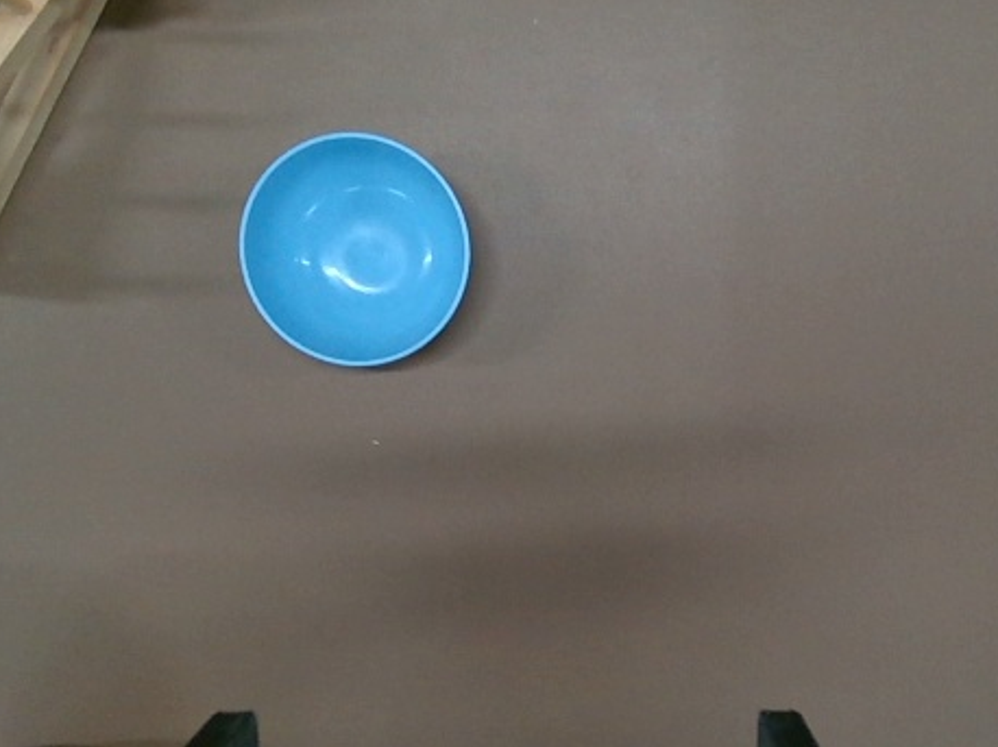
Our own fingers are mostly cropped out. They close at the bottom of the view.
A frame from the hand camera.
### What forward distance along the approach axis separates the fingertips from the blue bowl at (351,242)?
Around 385 mm forward.

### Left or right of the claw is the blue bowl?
Should be left.

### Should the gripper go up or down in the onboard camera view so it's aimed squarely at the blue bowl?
Up, as the camera sees it.

